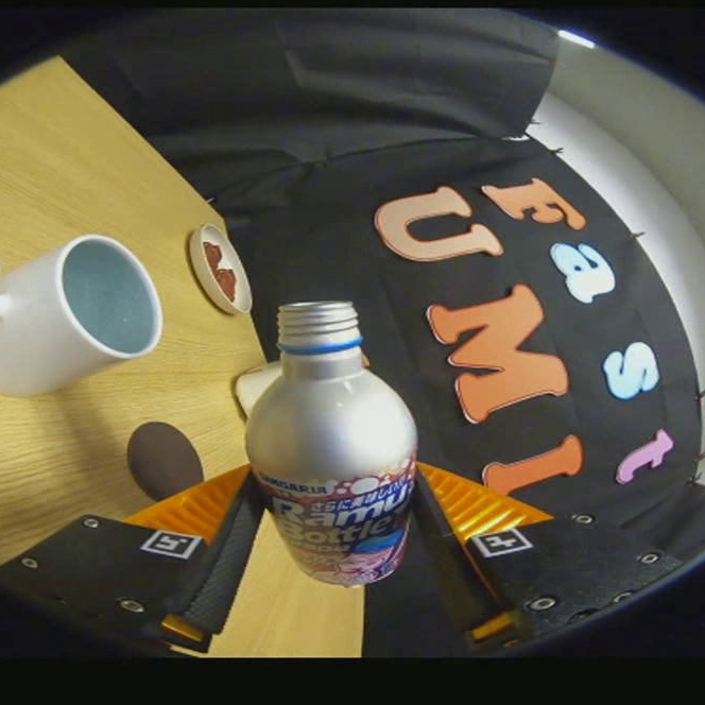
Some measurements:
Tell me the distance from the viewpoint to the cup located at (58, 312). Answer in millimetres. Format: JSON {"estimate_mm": 92}
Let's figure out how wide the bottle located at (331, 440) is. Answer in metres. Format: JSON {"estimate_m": 0.059}
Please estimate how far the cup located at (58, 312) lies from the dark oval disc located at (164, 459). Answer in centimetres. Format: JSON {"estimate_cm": 20.5}
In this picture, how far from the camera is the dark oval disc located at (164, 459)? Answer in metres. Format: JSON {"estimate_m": 0.252}
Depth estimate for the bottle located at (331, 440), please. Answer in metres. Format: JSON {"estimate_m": 0.102}
